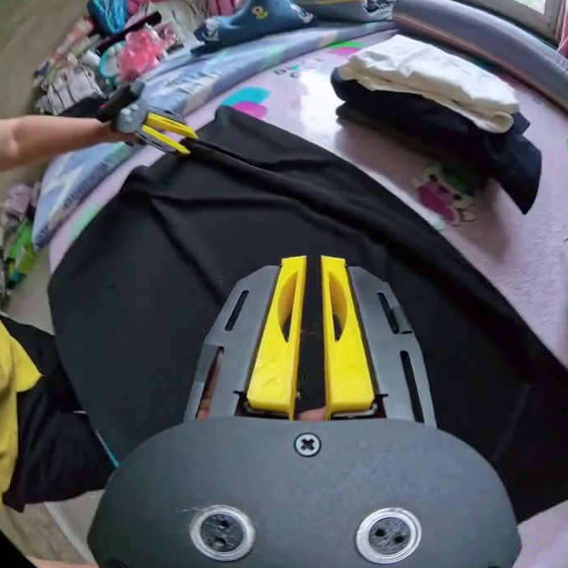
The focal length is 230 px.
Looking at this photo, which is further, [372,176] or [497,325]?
[372,176]

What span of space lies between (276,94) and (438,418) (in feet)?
2.449

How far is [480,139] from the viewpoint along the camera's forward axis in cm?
21.8

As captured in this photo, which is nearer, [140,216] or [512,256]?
[512,256]

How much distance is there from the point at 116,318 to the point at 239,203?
0.293m

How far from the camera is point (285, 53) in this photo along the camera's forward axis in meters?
0.562

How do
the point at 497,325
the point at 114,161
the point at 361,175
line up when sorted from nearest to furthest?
the point at 497,325
the point at 361,175
the point at 114,161

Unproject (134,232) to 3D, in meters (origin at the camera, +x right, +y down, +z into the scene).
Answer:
(-0.299, -0.096, 0.408)

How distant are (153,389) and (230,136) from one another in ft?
1.660

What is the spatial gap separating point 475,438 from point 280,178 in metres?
0.484

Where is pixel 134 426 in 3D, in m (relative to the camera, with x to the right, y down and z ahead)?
(-0.232, 0.221, 0.285)

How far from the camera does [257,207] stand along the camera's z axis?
0.363m

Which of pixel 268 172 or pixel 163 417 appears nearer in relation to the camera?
pixel 163 417

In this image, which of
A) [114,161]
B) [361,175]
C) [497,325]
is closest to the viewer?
[497,325]

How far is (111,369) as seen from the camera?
32.1cm

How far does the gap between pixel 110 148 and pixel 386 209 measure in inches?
29.76

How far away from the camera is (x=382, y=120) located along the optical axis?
0.331 m

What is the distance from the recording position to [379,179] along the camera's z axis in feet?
1.111

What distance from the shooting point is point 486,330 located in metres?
0.234

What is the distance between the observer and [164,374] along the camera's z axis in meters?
0.303

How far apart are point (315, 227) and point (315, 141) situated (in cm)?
20.1

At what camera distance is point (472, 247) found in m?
0.278

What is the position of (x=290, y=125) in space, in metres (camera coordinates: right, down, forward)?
(0.007, -0.334, 0.427)
